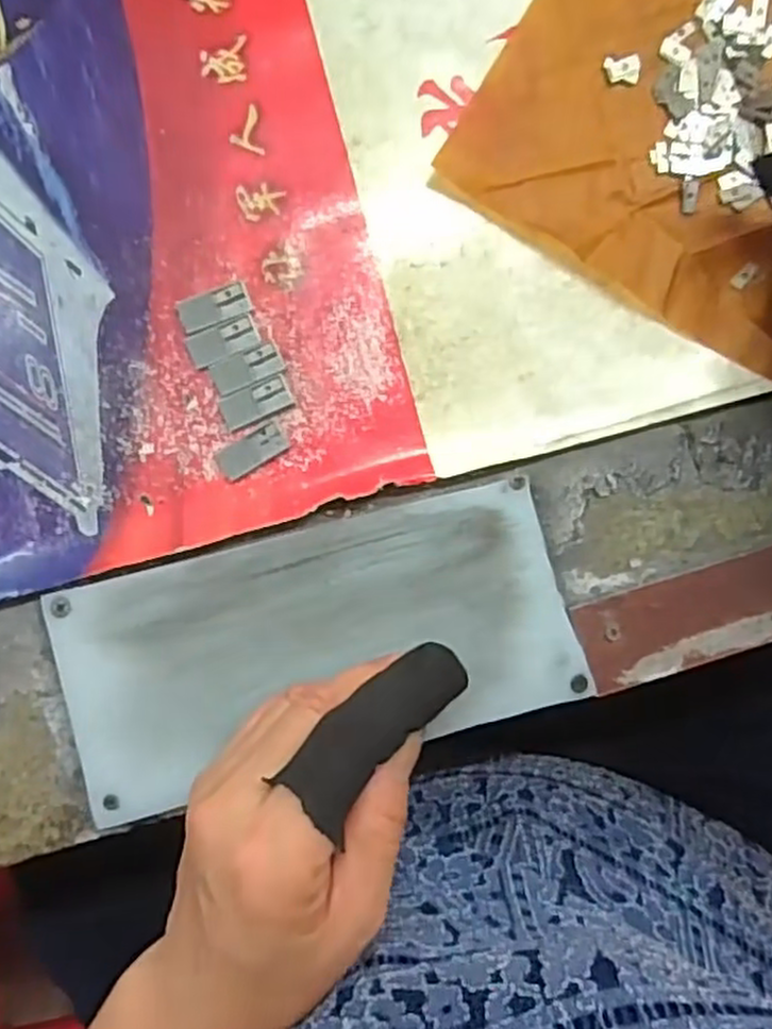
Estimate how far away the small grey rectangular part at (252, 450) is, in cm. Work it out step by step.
Edges: (220, 471), (283, 432)
True size ≈ 3.0 cm
Size in pixels = √((283 - 220)² + (471 - 432)²) = 74 px
Focal length ≈ 780 px
Distance from the camera = focal length · true size / size in pixels = 780 · 3.0 / 74 = 31.6 cm
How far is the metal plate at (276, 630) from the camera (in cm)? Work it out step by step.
Edges: (69, 714), (556, 577)
True size ≈ 19.9 cm
Size in pixels = √((556 - 69)² + (714 - 577)²) = 506 px
Distance from the camera = focal length · true size / size in pixels = 780 · 19.9 / 506 = 30.7 cm
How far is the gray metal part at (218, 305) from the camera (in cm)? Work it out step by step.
Edges: (179, 319), (248, 295)
True size ≈ 2.9 cm
Size in pixels = √((248 - 179)² + (319 - 295)²) = 73 px
Distance from the camera = focal length · true size / size in pixels = 780 · 2.9 / 73 = 31.0 cm
